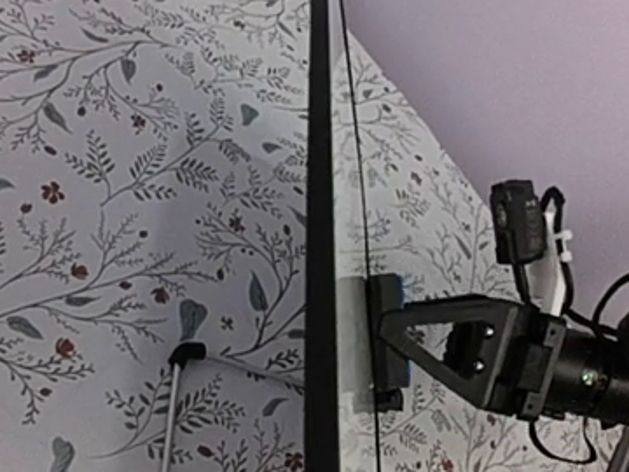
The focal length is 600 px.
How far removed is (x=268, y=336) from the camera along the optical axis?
41.0 cm

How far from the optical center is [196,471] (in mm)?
324

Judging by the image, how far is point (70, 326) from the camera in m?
0.328

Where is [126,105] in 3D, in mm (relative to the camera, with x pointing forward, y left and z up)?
(452, 150, 104)

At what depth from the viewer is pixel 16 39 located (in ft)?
1.376

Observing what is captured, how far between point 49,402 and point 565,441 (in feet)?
1.587

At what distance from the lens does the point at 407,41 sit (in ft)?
2.530

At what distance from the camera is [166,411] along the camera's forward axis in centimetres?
33.4

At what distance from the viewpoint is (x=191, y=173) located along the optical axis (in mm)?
452

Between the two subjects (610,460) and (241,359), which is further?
(610,460)

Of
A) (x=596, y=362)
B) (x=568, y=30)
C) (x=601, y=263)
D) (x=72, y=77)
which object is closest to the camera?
(x=596, y=362)

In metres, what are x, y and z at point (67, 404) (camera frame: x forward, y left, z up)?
(0.302, 0.137, -0.093)

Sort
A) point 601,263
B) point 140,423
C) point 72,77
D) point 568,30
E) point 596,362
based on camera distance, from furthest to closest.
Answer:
point 601,263, point 568,30, point 72,77, point 596,362, point 140,423

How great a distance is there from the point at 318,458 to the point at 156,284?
11.80 inches

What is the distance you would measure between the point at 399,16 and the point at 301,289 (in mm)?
478

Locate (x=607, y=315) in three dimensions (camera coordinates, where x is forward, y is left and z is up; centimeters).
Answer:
(69.7, -37.5, -10.2)

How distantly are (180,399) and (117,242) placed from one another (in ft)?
0.368

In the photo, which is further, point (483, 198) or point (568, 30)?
point (483, 198)

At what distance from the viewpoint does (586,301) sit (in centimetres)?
70.8

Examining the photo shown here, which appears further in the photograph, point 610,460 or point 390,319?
point 610,460

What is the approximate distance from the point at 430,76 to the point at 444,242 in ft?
0.891

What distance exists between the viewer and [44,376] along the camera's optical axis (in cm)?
30.1

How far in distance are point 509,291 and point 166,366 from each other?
1.357 ft
